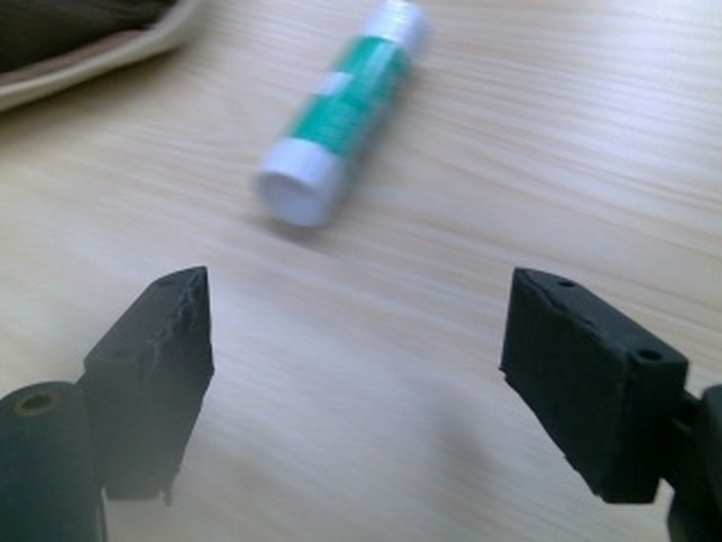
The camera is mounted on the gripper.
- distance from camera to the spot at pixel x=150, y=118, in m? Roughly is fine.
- 0.19 metres
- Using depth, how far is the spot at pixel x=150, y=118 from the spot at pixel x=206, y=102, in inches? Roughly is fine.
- 1 inch
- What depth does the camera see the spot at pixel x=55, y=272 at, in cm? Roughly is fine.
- 15 centimetres
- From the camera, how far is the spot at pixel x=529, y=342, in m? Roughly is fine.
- 0.09 metres
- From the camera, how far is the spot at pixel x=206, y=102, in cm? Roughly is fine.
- 20 centimetres
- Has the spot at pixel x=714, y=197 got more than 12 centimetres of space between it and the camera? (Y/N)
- Y
